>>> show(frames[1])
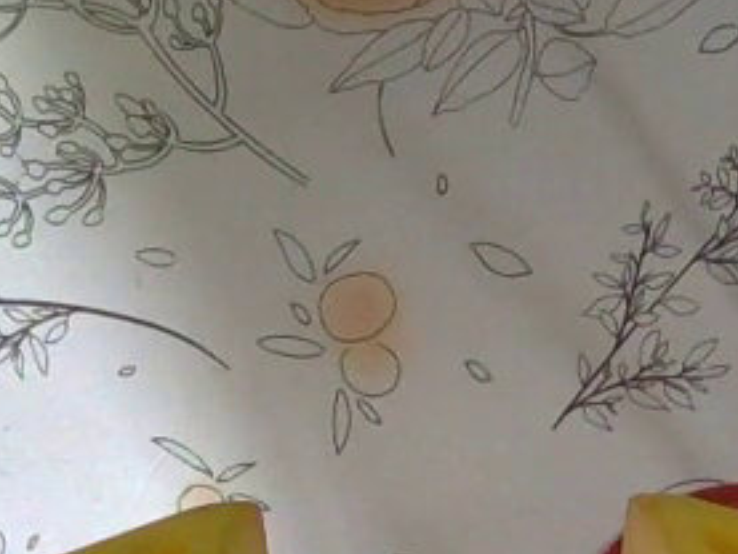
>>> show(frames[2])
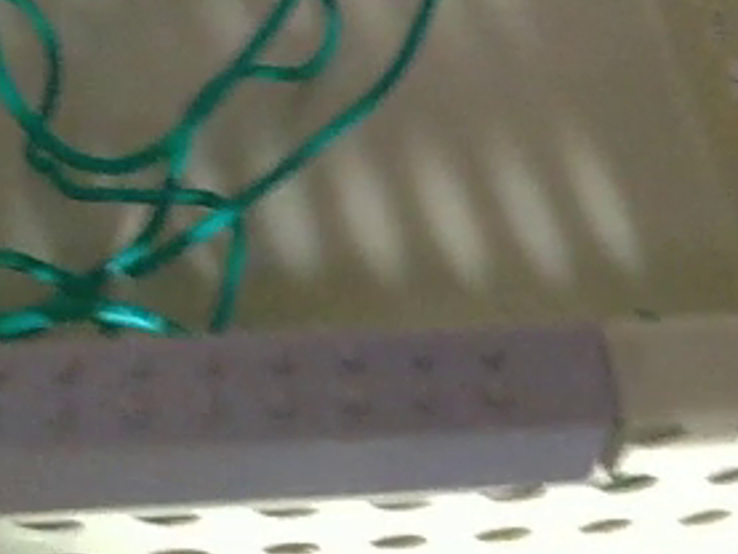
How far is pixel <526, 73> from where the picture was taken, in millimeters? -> Depth: 229 mm.
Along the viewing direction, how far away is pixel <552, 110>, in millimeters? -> About 222 mm.
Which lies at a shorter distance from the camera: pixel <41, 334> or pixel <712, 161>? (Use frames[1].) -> pixel <712, 161>
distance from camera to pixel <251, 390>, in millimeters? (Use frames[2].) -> Looks like 95 mm.
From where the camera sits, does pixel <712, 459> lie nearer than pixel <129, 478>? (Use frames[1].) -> Yes.
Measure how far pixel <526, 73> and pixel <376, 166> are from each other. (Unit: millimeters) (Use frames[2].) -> Close to 44 mm.
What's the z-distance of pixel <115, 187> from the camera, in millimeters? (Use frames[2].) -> About 202 mm.
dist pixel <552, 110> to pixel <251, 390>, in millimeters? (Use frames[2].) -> Estimated: 144 mm.
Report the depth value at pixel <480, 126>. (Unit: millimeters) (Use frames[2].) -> It's about 219 mm away.
